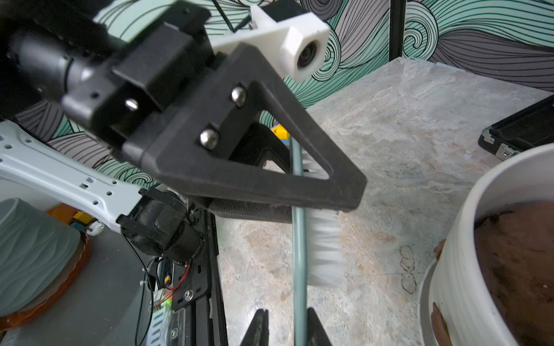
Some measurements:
farther from lens, the spot at 441,100 or the spot at 428,69: the spot at 428,69
camera depth of the spot at 95,249: 46.9 cm
3D dist the spot at 280,90 to the spot at 115,184: 34.0 cm
the spot at 307,210 vs the spot at 115,184 farther: the spot at 115,184
Euclidean distance the spot at 95,249 to the spot at 284,23: 62.7 cm
the spot at 284,23 z-depth: 11.7 cm
true distance the spot at 441,100 to the spot at 307,210: 45.4 cm
